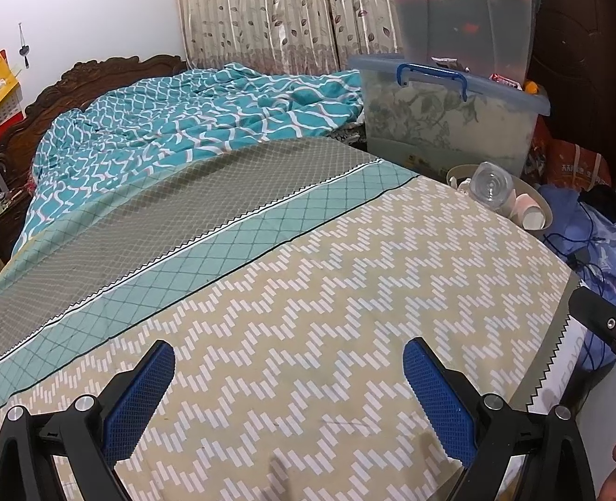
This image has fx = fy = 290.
<question>Could you check which is nearer to the camera, point (x=240, y=161) or point (x=111, y=52)?</question>
<answer>point (x=240, y=161)</answer>
<question>the camera and point (x=179, y=219) more than 0.9 metres apart?</question>
<answer>no</answer>
<question>Point (x=240, y=161) to point (x=260, y=439), how far, in m? Digits only.</question>
<answer>0.493</answer>
<question>Estimate depth: point (x=260, y=439). I need it in m. Digits only.</question>
<answer>0.168</answer>
<question>Measure how far point (x=145, y=85) and point (x=111, y=52) are from each other. I need it in m. Digits only.</question>
<answer>0.521</answer>
<question>Is it point (x=199, y=350) or point (x=145, y=85) that's farther from the camera?</question>
<answer>point (x=145, y=85)</answer>
